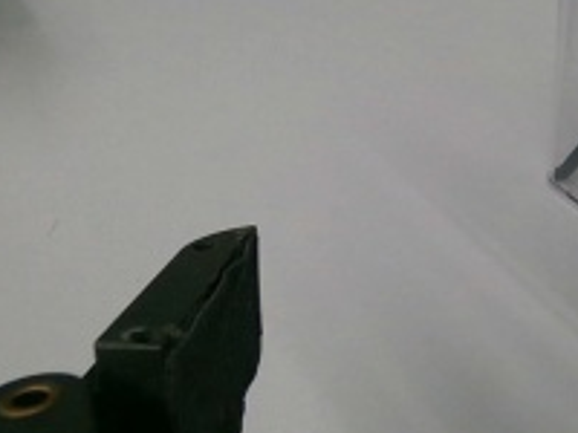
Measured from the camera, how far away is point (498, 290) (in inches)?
7.76

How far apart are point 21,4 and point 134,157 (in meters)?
0.180

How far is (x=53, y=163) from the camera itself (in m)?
0.303

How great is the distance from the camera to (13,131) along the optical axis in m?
0.327

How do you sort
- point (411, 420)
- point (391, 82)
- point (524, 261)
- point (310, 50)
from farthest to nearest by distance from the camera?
point (310, 50), point (391, 82), point (524, 261), point (411, 420)

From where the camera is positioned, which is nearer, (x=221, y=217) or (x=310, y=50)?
(x=221, y=217)

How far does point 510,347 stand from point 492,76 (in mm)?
126

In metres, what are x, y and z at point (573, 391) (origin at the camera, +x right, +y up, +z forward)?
(0.082, -0.051, 0.171)

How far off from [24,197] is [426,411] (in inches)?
7.93

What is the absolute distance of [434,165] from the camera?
0.777ft

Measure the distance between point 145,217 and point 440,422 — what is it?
0.478 feet

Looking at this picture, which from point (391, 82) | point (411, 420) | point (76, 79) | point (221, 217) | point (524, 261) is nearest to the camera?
point (411, 420)

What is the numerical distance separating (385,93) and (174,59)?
0.118m

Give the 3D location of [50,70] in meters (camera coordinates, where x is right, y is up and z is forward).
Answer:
(-0.122, 0.076, 0.353)

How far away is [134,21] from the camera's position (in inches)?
14.25

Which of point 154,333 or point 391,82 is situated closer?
point 154,333

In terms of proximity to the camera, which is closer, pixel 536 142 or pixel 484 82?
pixel 536 142

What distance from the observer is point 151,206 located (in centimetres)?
26.8

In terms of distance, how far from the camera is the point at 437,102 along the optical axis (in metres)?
0.258

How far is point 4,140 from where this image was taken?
32.4cm

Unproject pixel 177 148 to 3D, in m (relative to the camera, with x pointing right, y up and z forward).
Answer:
(-0.047, 0.030, 0.285)

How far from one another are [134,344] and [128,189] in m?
0.216

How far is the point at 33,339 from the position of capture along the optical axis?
0.242m
